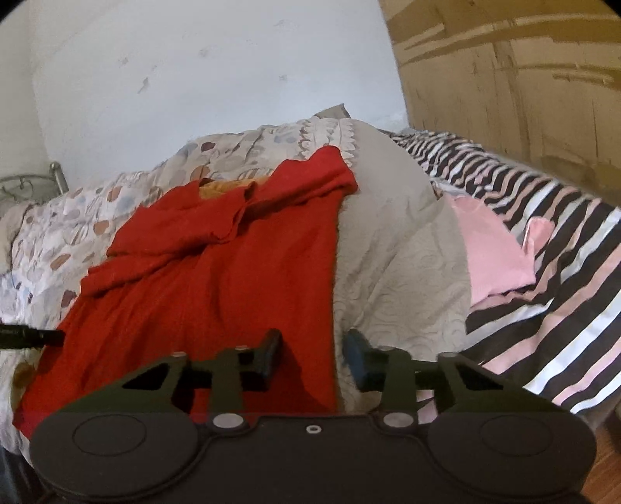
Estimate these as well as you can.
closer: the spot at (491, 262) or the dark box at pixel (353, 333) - no dark box visible
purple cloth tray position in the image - no purple cloth tray visible
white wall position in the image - (194, 78)
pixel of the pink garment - (497, 252)
